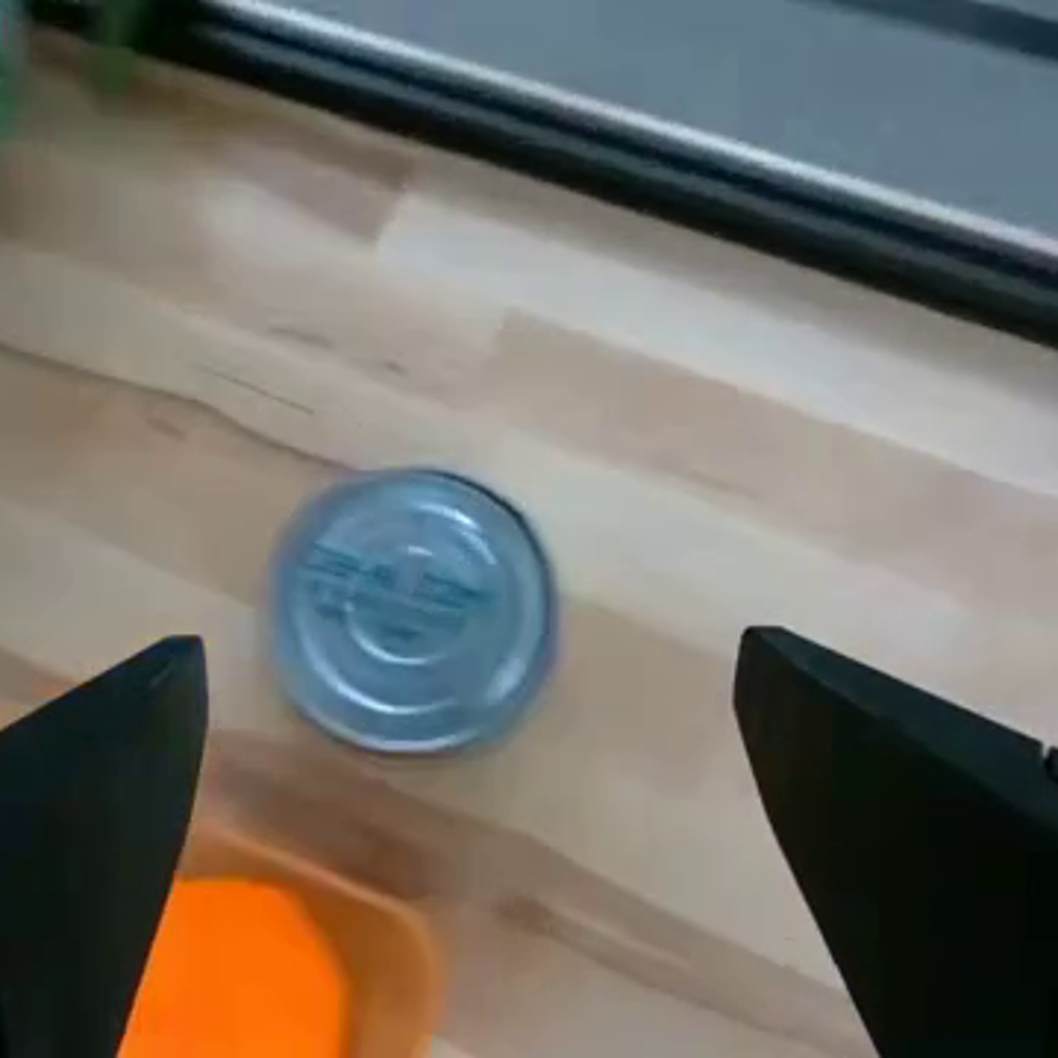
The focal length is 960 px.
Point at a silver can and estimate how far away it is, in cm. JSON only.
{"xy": [415, 612], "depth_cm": 26.7}
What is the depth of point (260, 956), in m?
0.222
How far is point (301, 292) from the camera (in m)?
0.340
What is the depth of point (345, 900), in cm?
27.4
